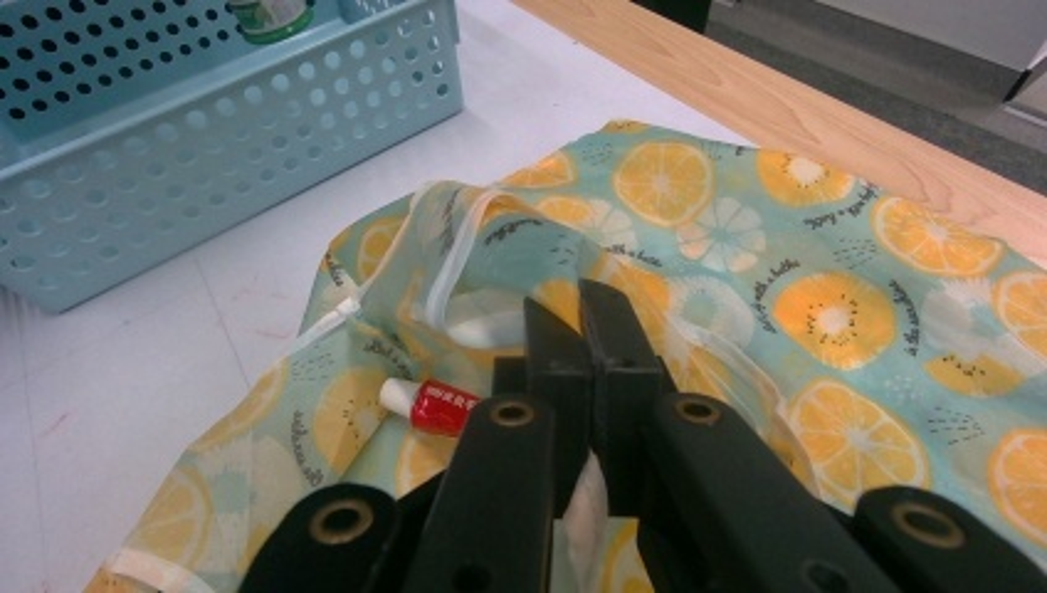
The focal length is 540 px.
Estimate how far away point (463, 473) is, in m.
0.061
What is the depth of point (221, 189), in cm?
29.2
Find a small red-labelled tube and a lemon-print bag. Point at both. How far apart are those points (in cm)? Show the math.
Small red-labelled tube: at (433, 403), depth ≈ 21.0 cm
Lemon-print bag: at (848, 315), depth ≈ 23.4 cm
Difference in the image plane ≈ 18.1 cm
Depth difference = 23.4 − 21.0 = 2.4 cm
Straight-line distance = √(difference in the image plane² + depth difference²) = √(18.1² + 2.4²) = 18.3 cm
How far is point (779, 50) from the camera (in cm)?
147.7
